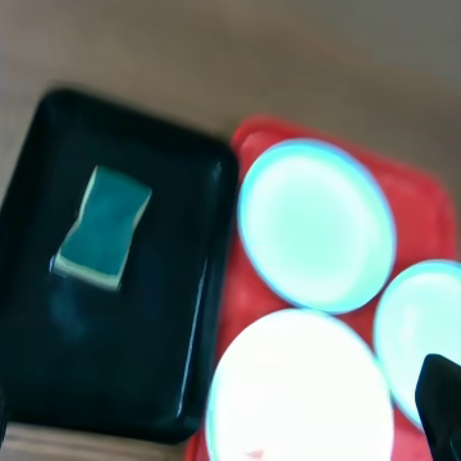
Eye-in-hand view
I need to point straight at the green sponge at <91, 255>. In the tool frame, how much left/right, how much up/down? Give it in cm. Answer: 9.5cm left; 9.1cm down
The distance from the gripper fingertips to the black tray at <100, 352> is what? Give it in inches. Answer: 10.5in
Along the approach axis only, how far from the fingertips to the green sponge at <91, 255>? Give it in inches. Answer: 8.6in
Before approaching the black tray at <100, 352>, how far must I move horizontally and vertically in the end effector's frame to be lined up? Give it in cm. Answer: 9.0cm left; 16.6cm down
